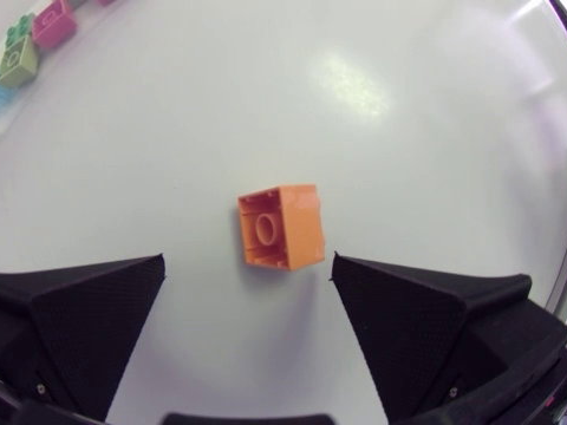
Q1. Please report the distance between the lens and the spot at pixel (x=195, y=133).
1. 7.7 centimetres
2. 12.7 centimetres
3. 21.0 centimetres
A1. 2. 12.7 centimetres

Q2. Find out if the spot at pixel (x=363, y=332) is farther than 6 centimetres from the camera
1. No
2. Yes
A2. 2. Yes

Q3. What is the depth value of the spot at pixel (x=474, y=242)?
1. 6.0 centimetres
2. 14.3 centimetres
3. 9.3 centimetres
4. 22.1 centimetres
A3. 2. 14.3 centimetres

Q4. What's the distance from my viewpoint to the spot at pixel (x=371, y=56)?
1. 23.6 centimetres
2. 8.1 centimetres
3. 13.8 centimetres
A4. 3. 13.8 centimetres

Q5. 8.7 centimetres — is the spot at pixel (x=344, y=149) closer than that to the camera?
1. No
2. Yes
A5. 1. No

